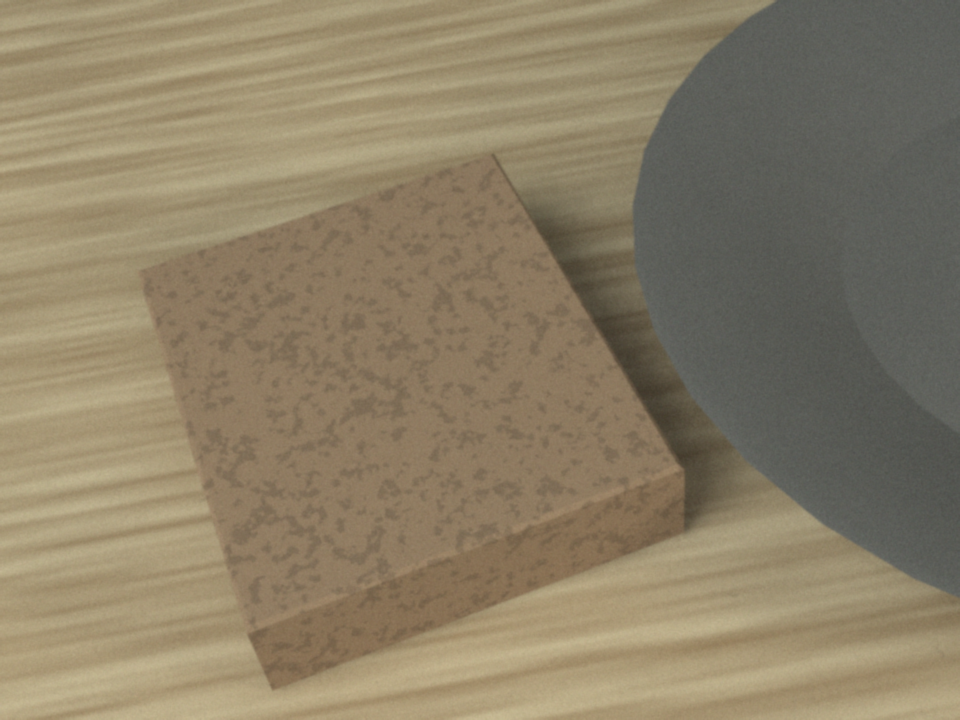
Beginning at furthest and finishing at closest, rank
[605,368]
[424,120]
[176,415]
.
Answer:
[424,120] → [176,415] → [605,368]

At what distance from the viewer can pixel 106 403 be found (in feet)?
0.94

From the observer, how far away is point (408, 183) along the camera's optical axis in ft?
0.95

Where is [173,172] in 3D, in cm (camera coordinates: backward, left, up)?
(-33.1, 7.1, 4.4)

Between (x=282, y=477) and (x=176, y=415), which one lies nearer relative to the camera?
(x=282, y=477)

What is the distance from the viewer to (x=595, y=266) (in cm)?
29.6

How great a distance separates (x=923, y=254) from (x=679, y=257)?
52 millimetres

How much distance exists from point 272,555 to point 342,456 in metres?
0.02

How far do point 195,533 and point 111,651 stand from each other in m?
0.03

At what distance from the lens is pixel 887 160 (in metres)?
0.30

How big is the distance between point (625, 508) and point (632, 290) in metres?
0.07

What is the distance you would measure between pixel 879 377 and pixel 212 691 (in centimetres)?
13.2

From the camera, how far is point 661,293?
262mm

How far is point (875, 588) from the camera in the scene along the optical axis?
24.0cm

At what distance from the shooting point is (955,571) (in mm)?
218

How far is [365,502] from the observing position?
0.24 m

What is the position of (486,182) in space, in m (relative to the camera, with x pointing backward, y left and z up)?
(-0.286, -0.001, 0.036)

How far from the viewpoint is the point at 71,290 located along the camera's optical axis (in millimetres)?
308

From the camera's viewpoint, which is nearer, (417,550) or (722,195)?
(417,550)

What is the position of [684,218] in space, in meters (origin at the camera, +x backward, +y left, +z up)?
(-0.278, -0.040, 0.028)

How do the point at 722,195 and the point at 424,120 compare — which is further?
the point at 424,120

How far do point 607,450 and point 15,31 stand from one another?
223mm

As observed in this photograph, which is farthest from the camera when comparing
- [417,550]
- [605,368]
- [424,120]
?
[424,120]
